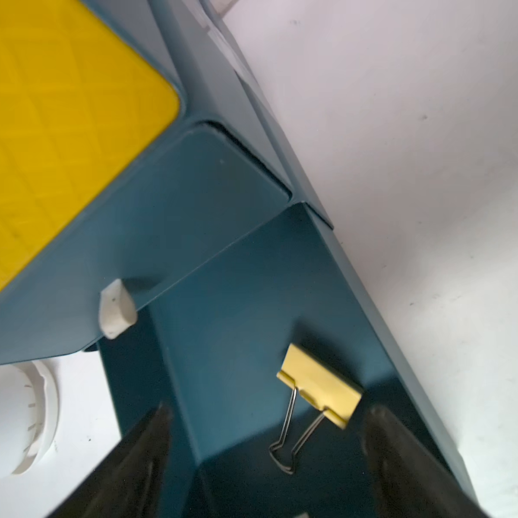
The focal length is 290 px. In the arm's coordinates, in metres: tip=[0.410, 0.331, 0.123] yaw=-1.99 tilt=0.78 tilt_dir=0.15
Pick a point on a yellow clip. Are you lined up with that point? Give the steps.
Yellow clip: pixel (330, 394)
Spot straight below the gripper: (341, 369)
Error right in the image ≈ -0.006 m
Error up in the image ≈ -0.015 m
Image right, in the arm's axes = (cos(yaw), sin(yaw)) = (cos(-1.99), sin(-1.99)) = (-0.407, -0.913)
Image up, in the arm's axes = (-sin(yaw), cos(yaw)) = (0.913, -0.407)
Move = error right × image right + error up × image up = -0.006 × (-0.407, -0.913) + (-0.015) × (0.913, -0.407) = (-0.011, 0.012) m
Target = tip + move = (0.410, 0.331) + (-0.011, 0.012) = (0.399, 0.343) m
Distance to move = √((-0.011)² + 0.012²) = 0.016 m
Lined up (within 0.02 m)? 0.016 < 0.02, so yes
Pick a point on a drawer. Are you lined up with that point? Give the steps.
Drawer: pixel (195, 193)
Spot straight below the gripper: (341, 369)
Error right in the image ≈ -0.021 m
Error up in the image ≈ 0.073 m
Image right, in the arm's axes = (cos(yaw), sin(yaw)) = (cos(-1.99), sin(-1.99)) = (-0.407, -0.913)
Image up, in the arm's axes = (-sin(yaw), cos(yaw)) = (0.913, -0.407)
Move = error right × image right + error up × image up = -0.021 × (-0.407, -0.913) + 0.073 × (0.913, -0.407) = (0.075, -0.011) m
Target = tip + move = (0.410, 0.331) + (0.075, -0.011) = (0.485, 0.320) m
Distance to move = √(0.075² + (-0.011)²) = 0.076 m
Lined up (within 0.02 m)? 0.076 ≥ 0.02, so no
